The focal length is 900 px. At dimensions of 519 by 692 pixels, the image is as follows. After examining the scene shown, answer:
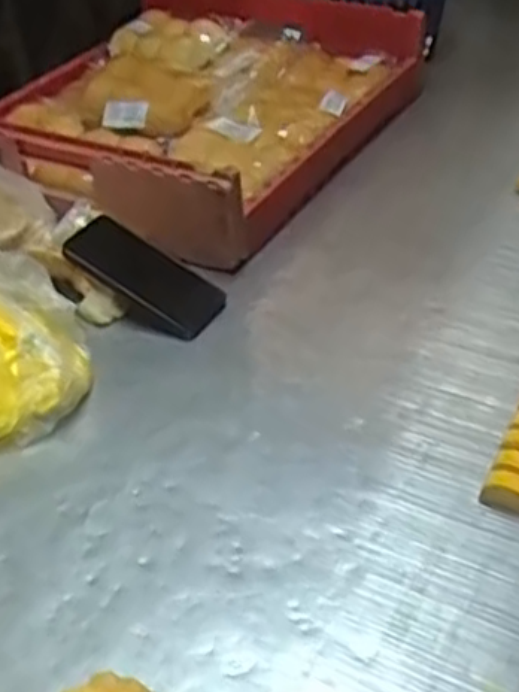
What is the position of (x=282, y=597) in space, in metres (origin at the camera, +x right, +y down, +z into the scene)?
(0.017, 0.187, 0.660)

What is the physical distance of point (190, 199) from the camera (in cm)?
94.5

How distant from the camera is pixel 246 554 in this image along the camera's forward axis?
69.1cm

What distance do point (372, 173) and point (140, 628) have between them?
66.7cm

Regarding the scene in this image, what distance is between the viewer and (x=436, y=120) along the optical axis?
3.972ft

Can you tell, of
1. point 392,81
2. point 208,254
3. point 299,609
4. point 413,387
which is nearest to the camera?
point 299,609

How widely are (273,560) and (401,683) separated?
0.446 feet

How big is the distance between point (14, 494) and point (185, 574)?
0.566 feet

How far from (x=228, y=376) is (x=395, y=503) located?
0.221 meters

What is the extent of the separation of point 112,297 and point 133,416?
0.154m

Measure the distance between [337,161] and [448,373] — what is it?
36.4cm

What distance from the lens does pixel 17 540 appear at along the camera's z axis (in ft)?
2.314

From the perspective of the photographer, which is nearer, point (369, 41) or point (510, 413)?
point (510, 413)

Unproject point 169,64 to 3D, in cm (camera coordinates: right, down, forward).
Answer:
(-12.5, -38.8, 124.9)

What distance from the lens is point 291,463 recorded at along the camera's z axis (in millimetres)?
752

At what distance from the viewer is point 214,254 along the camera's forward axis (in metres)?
0.990

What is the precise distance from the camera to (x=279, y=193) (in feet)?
3.398

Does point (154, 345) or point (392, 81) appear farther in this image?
point (392, 81)

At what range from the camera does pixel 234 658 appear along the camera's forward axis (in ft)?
2.034

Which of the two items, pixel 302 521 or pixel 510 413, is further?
pixel 510 413

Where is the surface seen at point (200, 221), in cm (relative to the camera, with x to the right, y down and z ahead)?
(-6.3, -13.3, 96.2)

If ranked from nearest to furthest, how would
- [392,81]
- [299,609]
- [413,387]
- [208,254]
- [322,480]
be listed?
[299,609] → [322,480] → [413,387] → [208,254] → [392,81]

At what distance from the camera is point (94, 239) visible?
93.3cm
